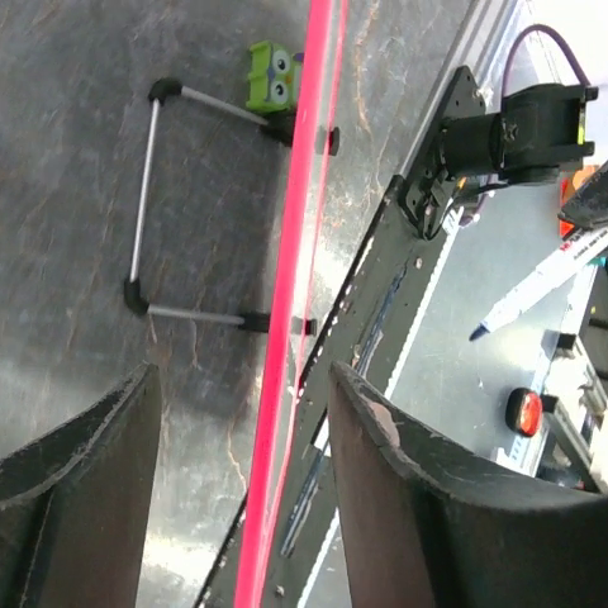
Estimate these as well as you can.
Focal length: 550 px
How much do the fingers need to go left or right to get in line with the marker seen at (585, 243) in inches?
I'd say 4.8 inches to the right.
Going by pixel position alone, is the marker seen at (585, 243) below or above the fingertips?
The marker seen at (585, 243) appears above the fingertips in the photo.
